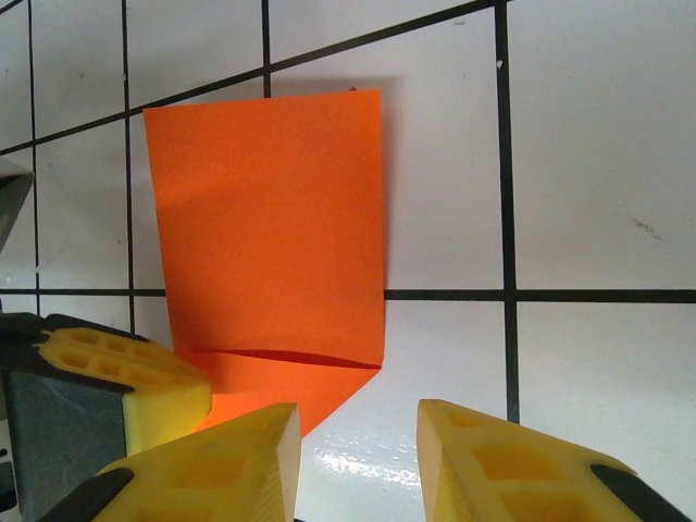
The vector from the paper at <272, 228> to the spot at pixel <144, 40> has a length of 14.1 cm.
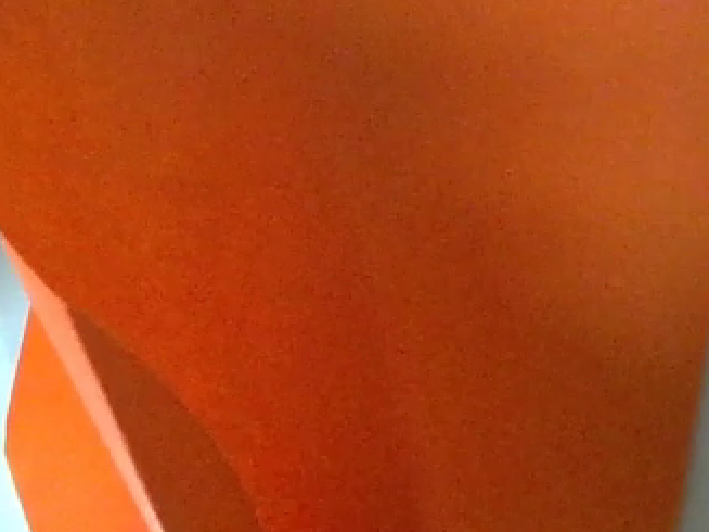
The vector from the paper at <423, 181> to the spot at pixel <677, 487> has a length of 4.1 cm.
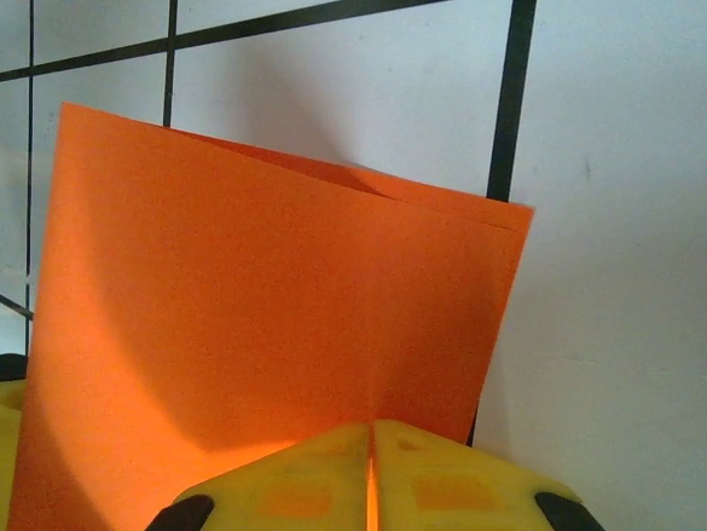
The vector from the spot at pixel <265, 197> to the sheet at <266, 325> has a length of 2.4 cm.
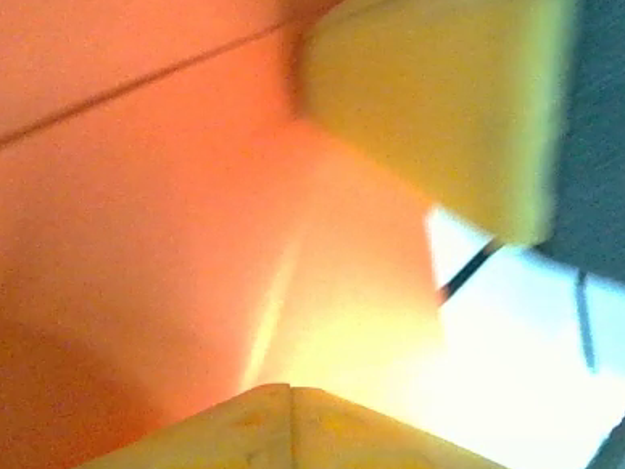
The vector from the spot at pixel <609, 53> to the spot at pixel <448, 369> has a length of 9.0 cm.
